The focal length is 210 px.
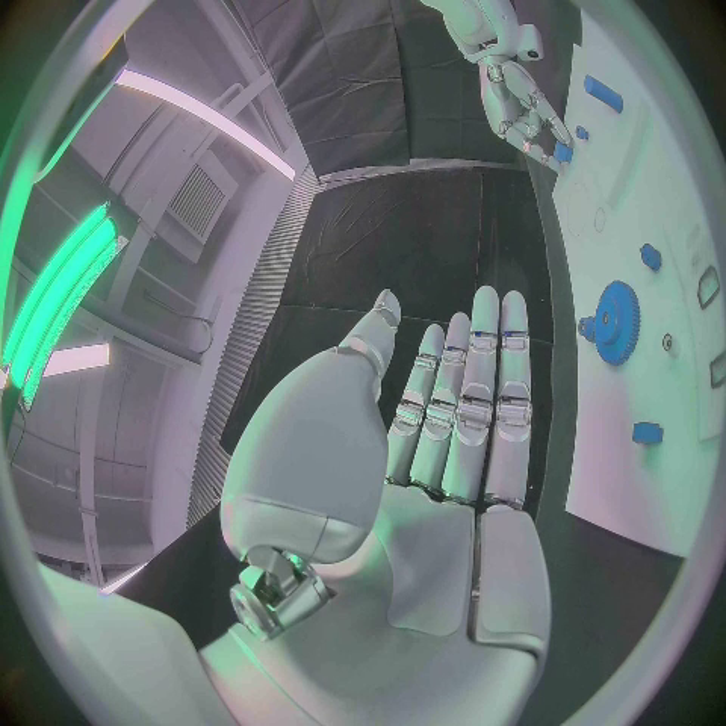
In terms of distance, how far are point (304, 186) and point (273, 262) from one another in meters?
0.631

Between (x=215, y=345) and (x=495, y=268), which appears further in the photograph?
(x=215, y=345)

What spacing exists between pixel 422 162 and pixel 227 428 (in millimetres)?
1641

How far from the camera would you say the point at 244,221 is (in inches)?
65.90

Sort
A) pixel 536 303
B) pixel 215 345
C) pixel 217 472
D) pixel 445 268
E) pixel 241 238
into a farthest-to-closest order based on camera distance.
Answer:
pixel 241 238, pixel 215 345, pixel 217 472, pixel 445 268, pixel 536 303

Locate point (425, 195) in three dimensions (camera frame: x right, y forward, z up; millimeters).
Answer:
(299, 873, 683)

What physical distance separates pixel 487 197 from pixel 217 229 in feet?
8.130

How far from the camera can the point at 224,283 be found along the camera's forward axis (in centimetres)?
145.2

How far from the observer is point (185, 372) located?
4.369 ft

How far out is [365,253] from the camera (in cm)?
90.3

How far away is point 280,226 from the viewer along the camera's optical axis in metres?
1.300

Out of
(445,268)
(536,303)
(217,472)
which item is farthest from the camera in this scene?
(217,472)

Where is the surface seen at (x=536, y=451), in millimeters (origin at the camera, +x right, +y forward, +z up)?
(524, 482, -212)

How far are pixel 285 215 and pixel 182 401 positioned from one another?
57.40 inches

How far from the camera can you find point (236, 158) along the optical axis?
158.5 centimetres

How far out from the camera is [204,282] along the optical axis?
1643 millimetres

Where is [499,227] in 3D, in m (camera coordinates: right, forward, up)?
(0.566, 0.686, 0.468)

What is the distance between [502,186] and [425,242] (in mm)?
510

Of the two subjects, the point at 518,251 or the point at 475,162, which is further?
the point at 475,162

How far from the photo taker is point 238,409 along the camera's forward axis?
3.100ft

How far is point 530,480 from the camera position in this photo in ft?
1.519

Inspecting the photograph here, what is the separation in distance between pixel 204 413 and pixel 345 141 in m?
1.670

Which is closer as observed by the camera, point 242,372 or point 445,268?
point 445,268
